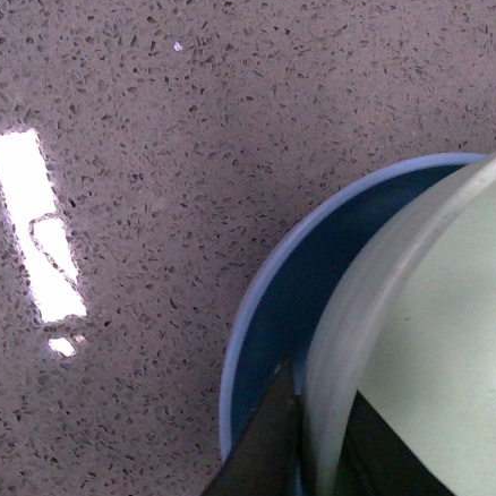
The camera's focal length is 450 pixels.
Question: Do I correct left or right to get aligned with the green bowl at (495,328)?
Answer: Right, I think.

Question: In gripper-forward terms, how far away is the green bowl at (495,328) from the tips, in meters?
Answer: Roughly 0.034 meters.

